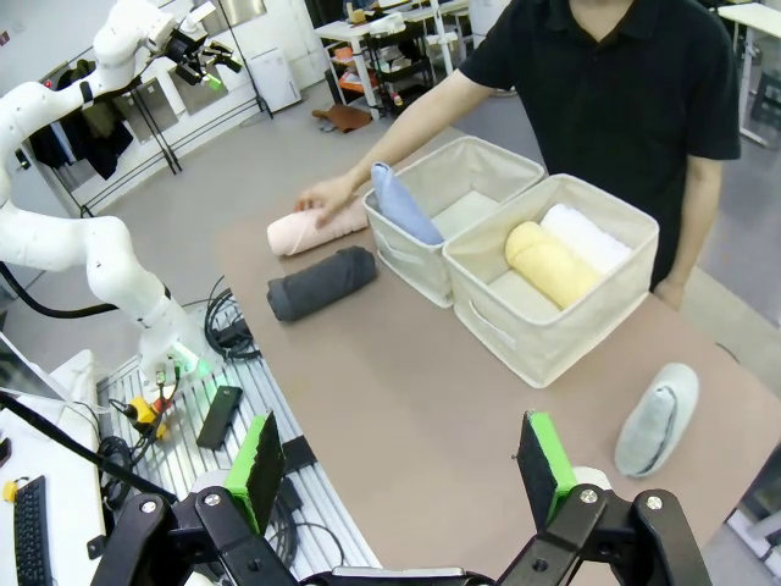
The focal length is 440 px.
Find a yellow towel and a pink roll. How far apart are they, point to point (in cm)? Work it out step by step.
Yellow towel: pixel (535, 253), depth ≈ 69.8 cm
Pink roll: pixel (294, 232), depth ≈ 90.9 cm
Offset in the image plane ≈ 44.3 cm
Depth offset = 90.9 - 69.8 = 21.1 cm
Distance = √(offset in the image plane² + depth offset²) = √(44.3² + 21.1²) = 49.1 cm
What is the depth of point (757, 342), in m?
1.385
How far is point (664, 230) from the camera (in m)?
0.731
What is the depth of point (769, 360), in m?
1.321
